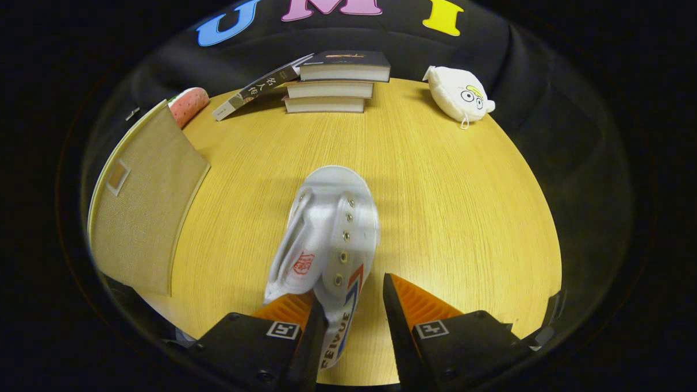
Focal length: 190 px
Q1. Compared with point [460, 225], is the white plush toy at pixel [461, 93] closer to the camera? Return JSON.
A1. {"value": false}

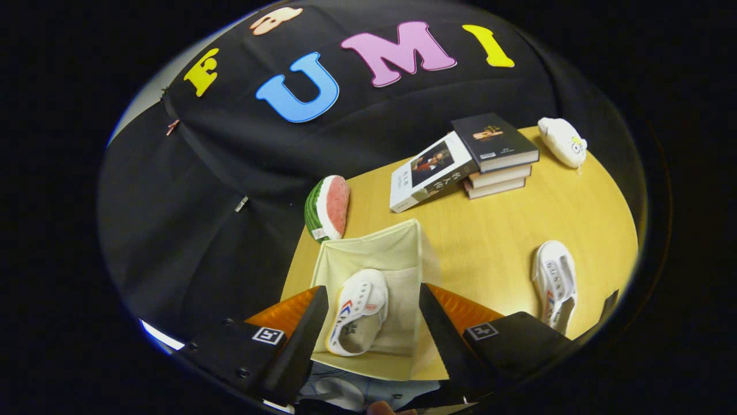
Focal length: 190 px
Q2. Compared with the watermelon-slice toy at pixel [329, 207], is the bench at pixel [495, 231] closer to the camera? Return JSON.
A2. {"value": true}

